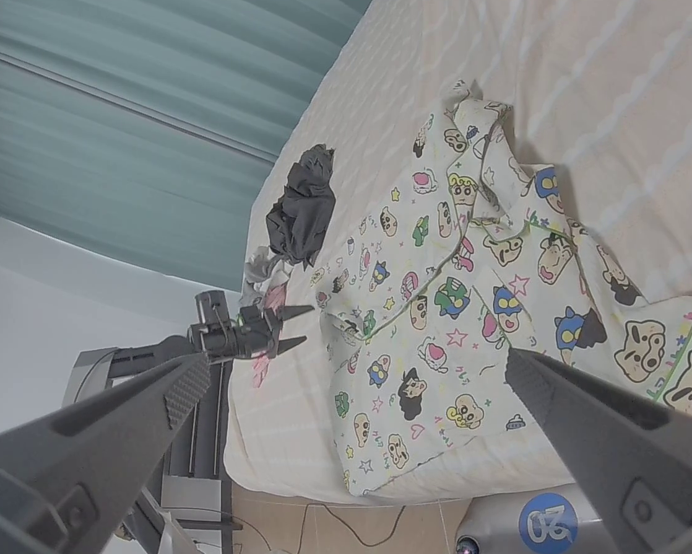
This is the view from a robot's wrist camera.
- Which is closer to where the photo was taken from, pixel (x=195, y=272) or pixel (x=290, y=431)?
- Pixel (x=290, y=431)
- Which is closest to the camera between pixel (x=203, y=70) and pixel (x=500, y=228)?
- Pixel (x=500, y=228)
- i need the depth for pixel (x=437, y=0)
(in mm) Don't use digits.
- Four hundred eighty millimetres
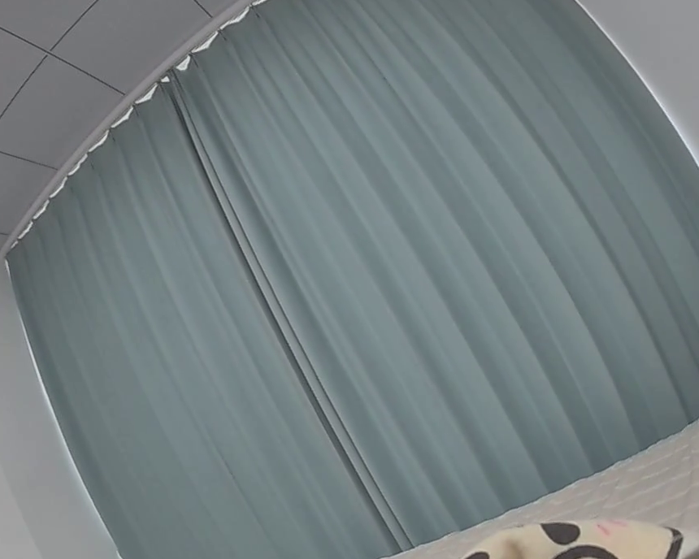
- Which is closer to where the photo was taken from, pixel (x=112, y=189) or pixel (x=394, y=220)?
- Pixel (x=394, y=220)
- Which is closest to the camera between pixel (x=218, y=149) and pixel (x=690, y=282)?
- Pixel (x=690, y=282)
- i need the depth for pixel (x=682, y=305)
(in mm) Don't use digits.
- One thousand three hundred millimetres
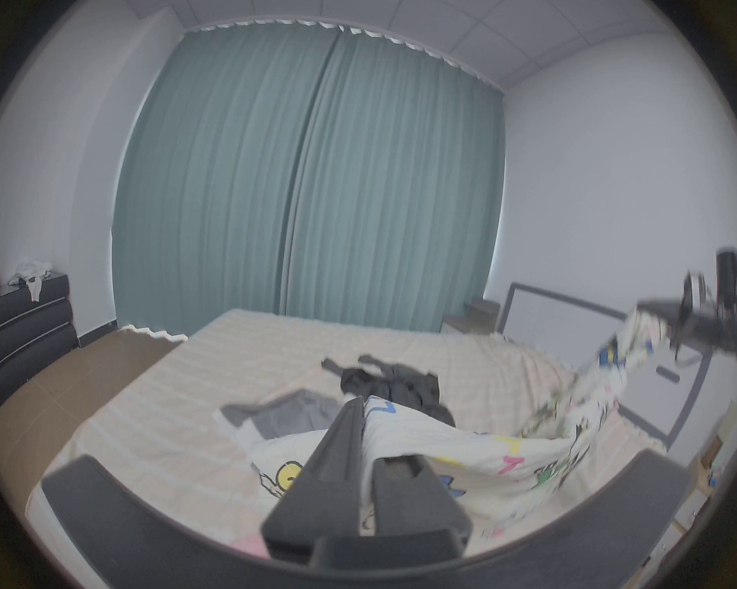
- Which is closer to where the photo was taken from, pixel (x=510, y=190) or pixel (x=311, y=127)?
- Pixel (x=311, y=127)
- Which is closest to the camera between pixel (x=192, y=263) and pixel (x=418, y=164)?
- Pixel (x=192, y=263)
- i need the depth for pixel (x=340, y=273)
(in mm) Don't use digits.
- One thousand four hundred thirty-one millimetres
